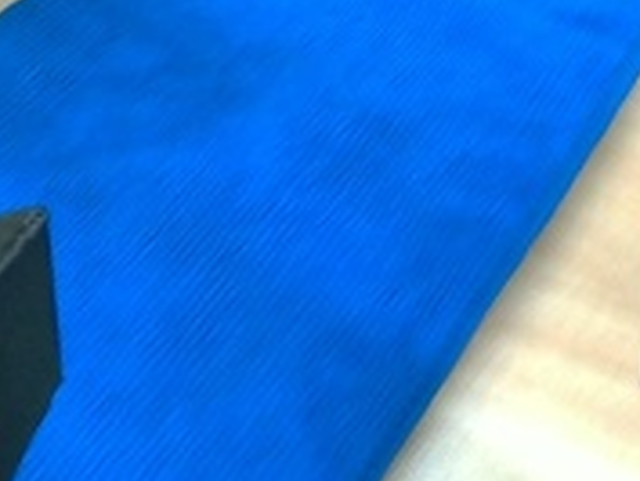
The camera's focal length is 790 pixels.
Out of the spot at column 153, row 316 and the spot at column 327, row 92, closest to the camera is the spot at column 153, row 316.
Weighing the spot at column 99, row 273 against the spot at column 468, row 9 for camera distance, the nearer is the spot at column 99, row 273.
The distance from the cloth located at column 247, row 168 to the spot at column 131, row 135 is 1.2 inches.
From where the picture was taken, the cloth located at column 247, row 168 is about 7.2 inches away.
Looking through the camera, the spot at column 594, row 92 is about 7.4 inches away.
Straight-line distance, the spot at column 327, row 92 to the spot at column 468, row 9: 1.8 inches.
